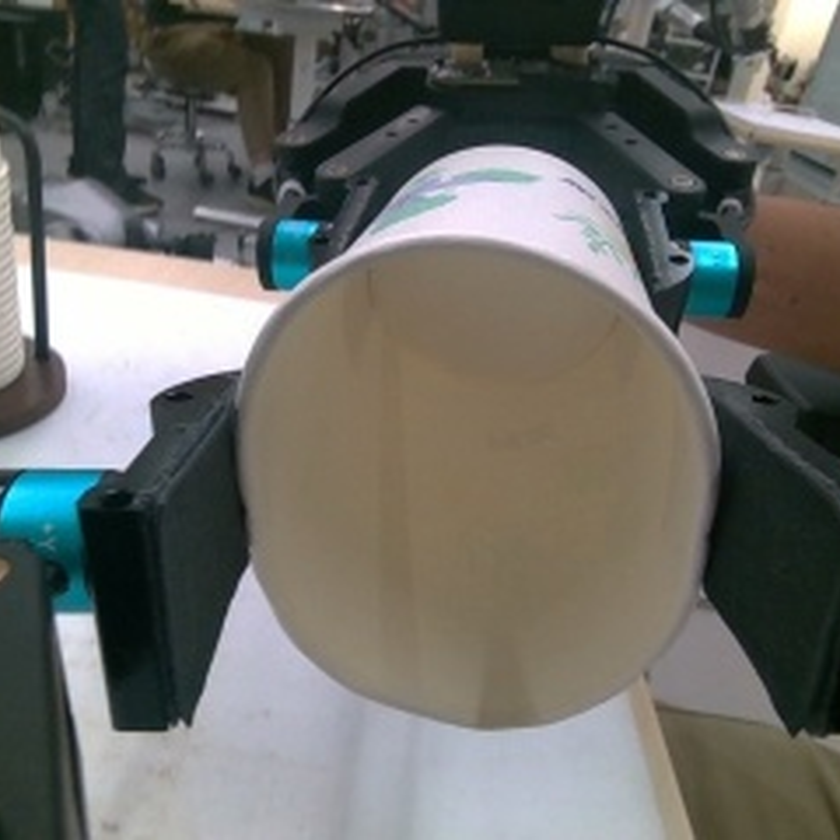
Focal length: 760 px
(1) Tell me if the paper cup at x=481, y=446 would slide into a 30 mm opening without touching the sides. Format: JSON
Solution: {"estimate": false}
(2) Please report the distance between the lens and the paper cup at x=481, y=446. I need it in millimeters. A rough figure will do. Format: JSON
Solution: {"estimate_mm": 129}
